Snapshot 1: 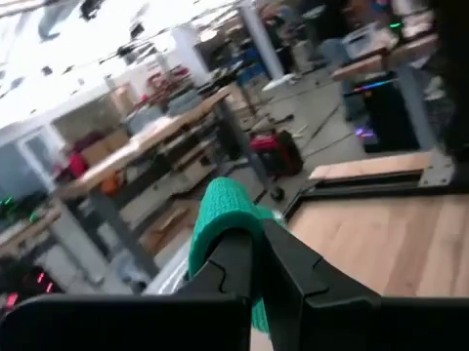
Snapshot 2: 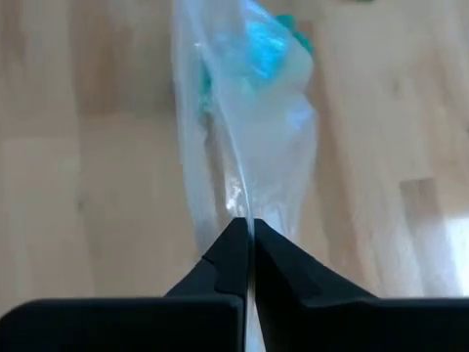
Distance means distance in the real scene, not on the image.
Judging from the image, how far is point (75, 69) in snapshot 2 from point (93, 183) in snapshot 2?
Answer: 0.08 m
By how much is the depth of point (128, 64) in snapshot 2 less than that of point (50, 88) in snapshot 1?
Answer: 3.36 m
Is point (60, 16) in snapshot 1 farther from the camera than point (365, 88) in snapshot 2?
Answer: yes
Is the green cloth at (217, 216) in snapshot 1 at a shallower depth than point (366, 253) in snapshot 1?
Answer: yes
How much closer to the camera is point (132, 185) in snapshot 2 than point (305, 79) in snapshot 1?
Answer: 4.90 m
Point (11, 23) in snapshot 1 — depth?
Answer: 3.33 m
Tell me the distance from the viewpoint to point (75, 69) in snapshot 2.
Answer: 0.22 m
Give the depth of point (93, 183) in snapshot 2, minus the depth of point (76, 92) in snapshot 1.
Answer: -3.50 m
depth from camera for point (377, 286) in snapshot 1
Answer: 0.51 m
